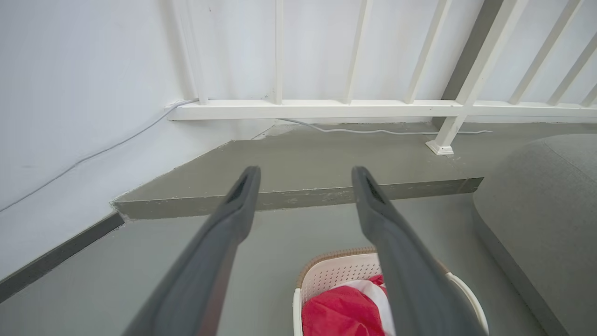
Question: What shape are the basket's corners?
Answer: Rounded

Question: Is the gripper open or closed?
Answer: The gripper is open.

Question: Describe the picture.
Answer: Two gripper fingers reach over a light-coloured basket holding red and white fabric, on a grey floor near a raised ledge with a white railing and a rounded grey object at the right.

Question: Could you estimate how far the white railing seen at (373,108) is from the camera?
Answer: 0.657 m

Question: Depth to the basket seen at (336,275), please.
Answer: 0.459 m

Question: Guess how far the point at (403,155) is from the lens.
Answer: 0.788 m

Question: In this picture, how far from the camera is the white wall seen at (69,93)?
Answer: 0.397 m

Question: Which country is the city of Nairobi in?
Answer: Nairobi is in Kenya.

